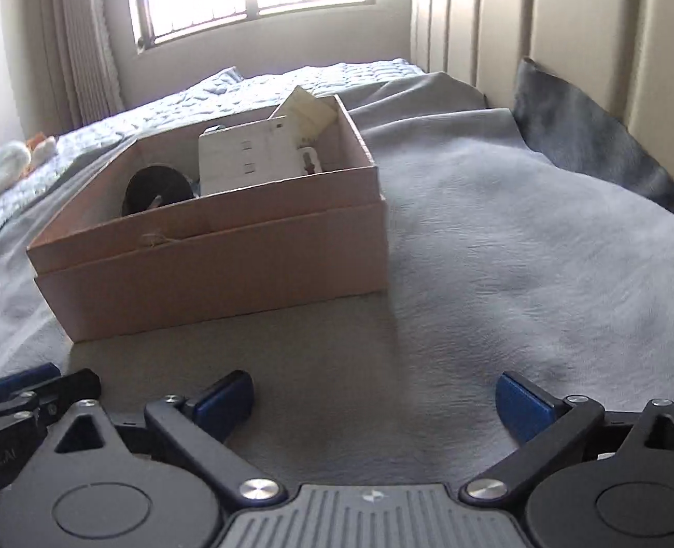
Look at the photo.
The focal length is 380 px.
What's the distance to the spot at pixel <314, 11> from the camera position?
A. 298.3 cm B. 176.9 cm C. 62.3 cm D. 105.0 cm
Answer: B
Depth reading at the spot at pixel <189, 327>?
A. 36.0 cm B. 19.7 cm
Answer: B
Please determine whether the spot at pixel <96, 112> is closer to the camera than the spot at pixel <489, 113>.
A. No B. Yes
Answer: A
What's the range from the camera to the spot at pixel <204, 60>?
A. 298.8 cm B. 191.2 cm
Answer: B
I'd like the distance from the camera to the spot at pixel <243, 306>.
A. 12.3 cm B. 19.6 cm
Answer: B
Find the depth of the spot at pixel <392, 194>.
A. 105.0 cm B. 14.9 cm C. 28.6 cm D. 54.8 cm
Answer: C
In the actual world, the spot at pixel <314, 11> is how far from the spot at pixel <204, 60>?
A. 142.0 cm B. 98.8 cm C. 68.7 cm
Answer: C
